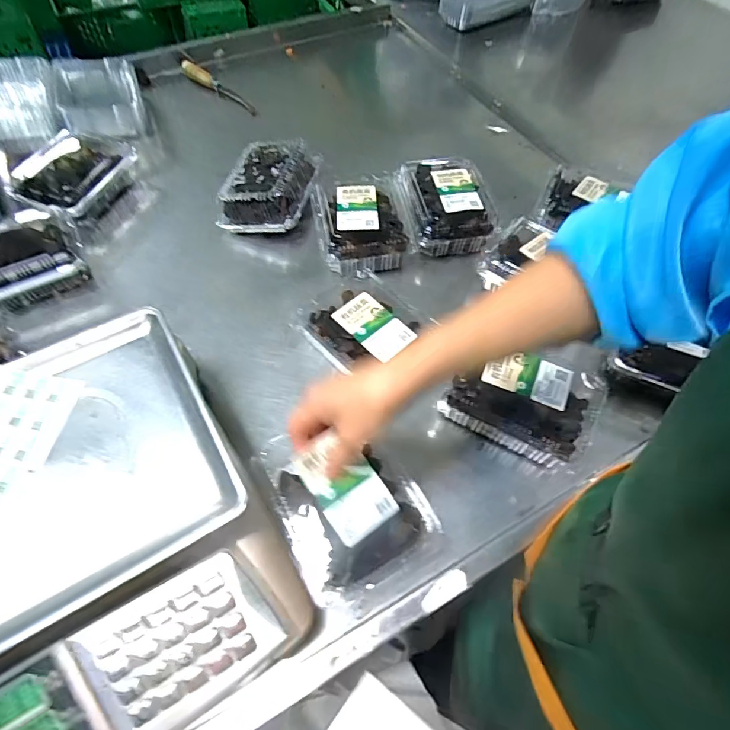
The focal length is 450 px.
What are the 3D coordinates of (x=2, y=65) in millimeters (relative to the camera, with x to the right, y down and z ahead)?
(-660, -544, 815)

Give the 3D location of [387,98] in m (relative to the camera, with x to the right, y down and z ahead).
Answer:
(0.062, -0.746, 1.256)

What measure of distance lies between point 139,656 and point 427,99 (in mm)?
1352

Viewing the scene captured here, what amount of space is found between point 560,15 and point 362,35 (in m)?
0.51

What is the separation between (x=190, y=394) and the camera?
0.41 m

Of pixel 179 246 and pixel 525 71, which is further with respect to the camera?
pixel 525 71

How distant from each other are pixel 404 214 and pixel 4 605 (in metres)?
0.61

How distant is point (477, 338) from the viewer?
0.33m

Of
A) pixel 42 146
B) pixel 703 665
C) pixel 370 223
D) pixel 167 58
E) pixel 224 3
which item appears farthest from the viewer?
pixel 224 3

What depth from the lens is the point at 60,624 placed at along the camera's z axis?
324 mm

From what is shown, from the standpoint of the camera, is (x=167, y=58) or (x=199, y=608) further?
(x=167, y=58)

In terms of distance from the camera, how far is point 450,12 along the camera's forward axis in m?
1.06

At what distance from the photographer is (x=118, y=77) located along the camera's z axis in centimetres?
86.9

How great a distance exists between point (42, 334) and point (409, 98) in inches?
43.37

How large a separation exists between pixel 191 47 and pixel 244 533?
1.03 meters

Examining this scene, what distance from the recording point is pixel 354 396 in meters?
0.35

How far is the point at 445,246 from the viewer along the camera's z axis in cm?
65.3

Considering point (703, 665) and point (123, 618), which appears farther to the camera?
point (123, 618)

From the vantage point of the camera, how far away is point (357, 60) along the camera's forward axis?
114.2 cm

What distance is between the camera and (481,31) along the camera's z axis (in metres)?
1.09

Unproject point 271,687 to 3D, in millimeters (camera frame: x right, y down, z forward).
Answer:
(-80, 275, 383)

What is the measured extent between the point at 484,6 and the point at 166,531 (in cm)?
129.7

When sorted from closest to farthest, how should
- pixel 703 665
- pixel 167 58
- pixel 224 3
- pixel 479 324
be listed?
pixel 703 665
pixel 479 324
pixel 167 58
pixel 224 3
